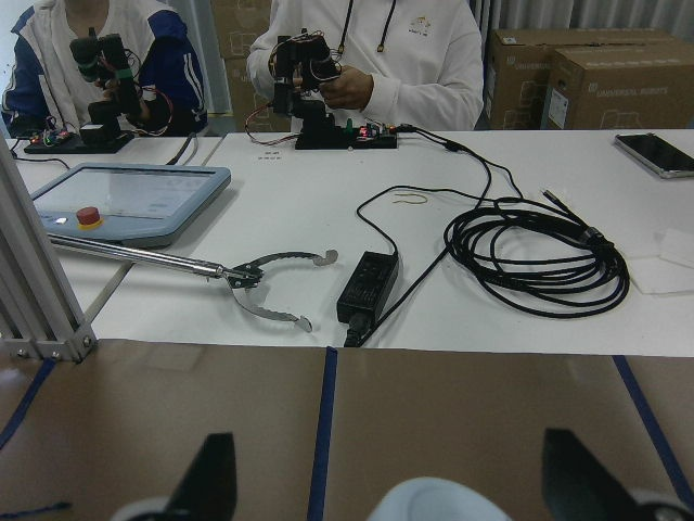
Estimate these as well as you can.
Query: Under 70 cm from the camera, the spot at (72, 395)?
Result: yes
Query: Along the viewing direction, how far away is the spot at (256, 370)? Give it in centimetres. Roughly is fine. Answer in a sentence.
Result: From the lens, the spot at (256, 370) is about 42 cm away.
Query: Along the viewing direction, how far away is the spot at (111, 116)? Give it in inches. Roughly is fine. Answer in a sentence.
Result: Along the camera's viewing axis, the spot at (111, 116) is 40 in out.
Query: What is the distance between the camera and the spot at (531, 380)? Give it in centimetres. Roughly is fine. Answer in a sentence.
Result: The estimated depth of the spot at (531, 380) from the camera is 40 cm.
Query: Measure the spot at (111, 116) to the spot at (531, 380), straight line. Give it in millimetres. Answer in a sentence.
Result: The distance separating the spot at (111, 116) and the spot at (531, 380) is roughly 951 mm.
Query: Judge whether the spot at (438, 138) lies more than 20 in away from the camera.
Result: yes
